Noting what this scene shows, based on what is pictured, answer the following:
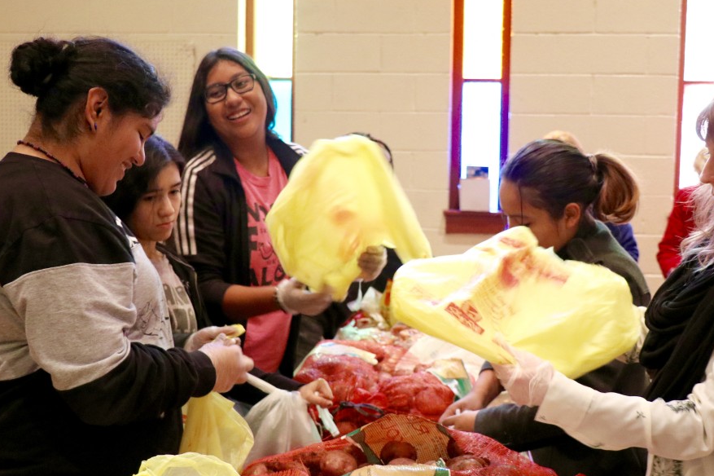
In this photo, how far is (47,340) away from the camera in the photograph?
48.9 inches

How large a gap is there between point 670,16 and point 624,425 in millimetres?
3443

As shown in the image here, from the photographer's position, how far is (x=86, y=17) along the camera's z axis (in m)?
4.60

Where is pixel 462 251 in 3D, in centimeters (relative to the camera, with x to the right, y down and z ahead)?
(56, 7, 455)

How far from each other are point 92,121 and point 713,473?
1.11 meters

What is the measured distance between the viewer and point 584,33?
14.1 ft

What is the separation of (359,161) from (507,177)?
0.36 meters

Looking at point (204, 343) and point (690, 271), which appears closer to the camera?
point (690, 271)

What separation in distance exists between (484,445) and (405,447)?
158 millimetres

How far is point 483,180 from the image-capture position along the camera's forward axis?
4520 millimetres

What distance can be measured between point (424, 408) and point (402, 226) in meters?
0.47

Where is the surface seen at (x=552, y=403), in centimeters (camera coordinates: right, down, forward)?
(31, 26, 135)

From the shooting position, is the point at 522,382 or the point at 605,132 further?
the point at 605,132

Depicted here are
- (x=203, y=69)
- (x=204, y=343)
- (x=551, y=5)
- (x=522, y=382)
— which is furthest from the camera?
(x=551, y=5)

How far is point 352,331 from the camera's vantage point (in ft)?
9.90

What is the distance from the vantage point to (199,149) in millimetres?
2489

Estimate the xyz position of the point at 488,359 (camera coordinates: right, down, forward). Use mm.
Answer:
(227, 211, 1480)

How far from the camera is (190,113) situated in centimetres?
248

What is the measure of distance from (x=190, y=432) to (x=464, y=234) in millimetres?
3040

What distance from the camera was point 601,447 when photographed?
4.50ft

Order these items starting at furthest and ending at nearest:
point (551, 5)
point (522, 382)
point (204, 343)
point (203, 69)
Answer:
1. point (551, 5)
2. point (203, 69)
3. point (204, 343)
4. point (522, 382)

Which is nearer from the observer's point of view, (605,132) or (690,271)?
(690,271)

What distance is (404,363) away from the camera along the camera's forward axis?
256 centimetres
